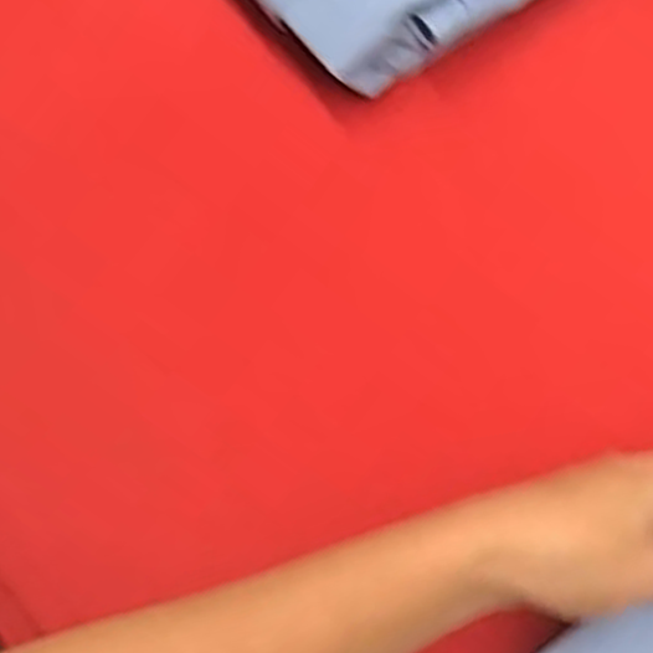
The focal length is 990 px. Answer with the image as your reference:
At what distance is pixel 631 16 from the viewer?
0.53m

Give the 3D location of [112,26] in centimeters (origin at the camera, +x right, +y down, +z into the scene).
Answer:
(-11.9, -17.3, 61.8)

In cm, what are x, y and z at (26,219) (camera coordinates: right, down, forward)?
(-17.3, -6.3, 63.8)

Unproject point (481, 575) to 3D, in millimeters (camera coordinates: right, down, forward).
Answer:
(55, 89, 345)

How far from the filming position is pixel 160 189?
648 millimetres

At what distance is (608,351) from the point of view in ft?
1.88

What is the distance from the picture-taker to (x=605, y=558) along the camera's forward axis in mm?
350

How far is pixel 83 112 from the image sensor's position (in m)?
0.63

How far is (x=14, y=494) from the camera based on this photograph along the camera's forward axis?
661 millimetres

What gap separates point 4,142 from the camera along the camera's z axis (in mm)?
626

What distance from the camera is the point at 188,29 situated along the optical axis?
610mm

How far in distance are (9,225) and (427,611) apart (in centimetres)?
39.6

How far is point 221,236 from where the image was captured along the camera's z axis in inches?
25.88
